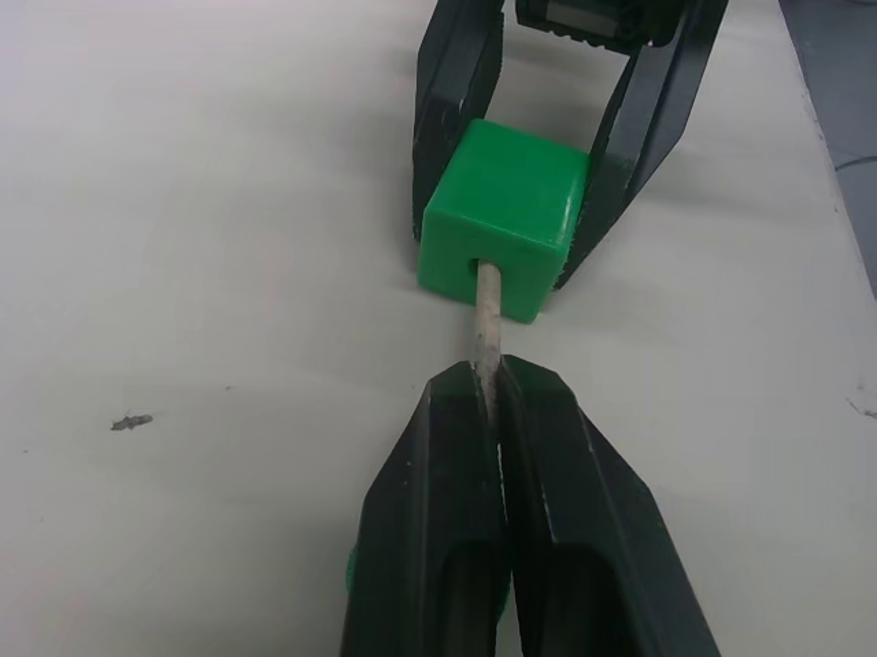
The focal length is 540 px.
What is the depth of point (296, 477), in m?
0.104
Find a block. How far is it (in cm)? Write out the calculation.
Position in the image: (503, 205)
Edge pixels: (432, 197), (570, 242)
Size in pixels = sqrt((570 - 432)**2 + (242 - 197)**2) = 145 px
Physical size ~ 3.0 cm
Distance from the camera = focal length * physical size / size in pixels = 540 * 3.0 / 145 = 11.2 cm
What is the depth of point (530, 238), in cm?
11.0
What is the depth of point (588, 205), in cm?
11.8
